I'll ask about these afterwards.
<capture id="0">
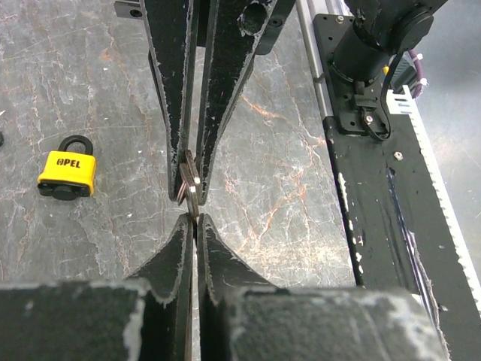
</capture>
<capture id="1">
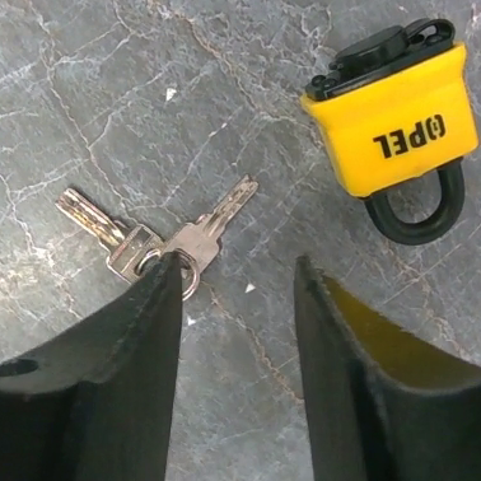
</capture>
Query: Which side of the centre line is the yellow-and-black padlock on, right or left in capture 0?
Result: Left.
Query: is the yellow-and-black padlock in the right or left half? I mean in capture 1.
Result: Right.
